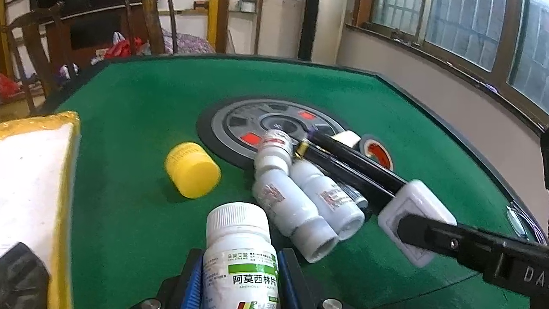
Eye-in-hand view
the yellow cap/the round grey hub closer to camera	The yellow cap
the yellow cap real width	39 mm
the white pill bottle z-depth	97 mm
depth to the green table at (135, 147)	291 mm
the white adapter depth value	133 mm
true distance the green table to the yellow cap at (192, 176)	118 mm
